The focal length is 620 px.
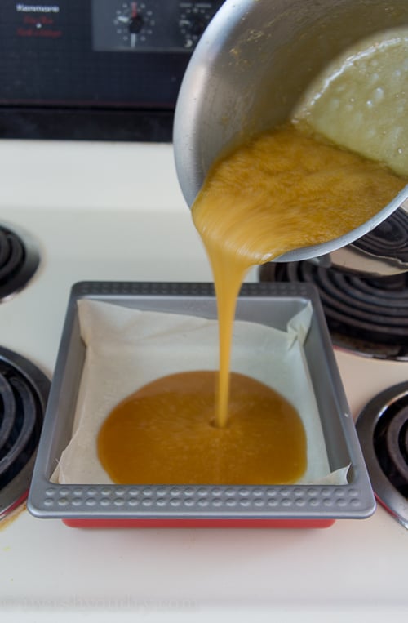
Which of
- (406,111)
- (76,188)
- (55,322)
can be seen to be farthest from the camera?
(76,188)

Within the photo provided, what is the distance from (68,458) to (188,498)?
0.15 m

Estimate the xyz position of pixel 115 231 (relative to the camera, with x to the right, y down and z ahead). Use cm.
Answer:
(-12, -11, 84)

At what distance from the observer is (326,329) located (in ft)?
2.13

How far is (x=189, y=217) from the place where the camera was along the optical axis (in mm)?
864

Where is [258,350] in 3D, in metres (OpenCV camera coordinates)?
(0.06, 0.05, 0.74)

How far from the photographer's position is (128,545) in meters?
0.49

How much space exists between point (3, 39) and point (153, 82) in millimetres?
186

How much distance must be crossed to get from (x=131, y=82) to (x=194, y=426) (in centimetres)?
45

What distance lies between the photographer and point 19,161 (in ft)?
2.75

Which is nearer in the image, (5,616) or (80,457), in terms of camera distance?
(5,616)

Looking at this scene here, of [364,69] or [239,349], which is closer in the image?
[364,69]

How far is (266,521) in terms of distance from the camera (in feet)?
1.62

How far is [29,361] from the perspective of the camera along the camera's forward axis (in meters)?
0.64

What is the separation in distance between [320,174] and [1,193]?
1.55ft

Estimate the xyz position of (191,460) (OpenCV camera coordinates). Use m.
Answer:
(-0.01, 0.14, 0.59)

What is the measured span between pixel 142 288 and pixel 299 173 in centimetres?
22

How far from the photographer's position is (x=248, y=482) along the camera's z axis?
1.85ft

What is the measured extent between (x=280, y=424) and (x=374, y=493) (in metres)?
0.14

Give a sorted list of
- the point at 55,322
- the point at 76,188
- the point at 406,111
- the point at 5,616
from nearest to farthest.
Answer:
the point at 5,616 < the point at 406,111 < the point at 55,322 < the point at 76,188

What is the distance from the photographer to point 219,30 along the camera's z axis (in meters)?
0.52

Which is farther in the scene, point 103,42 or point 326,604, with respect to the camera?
point 103,42

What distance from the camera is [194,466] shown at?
0.58 metres
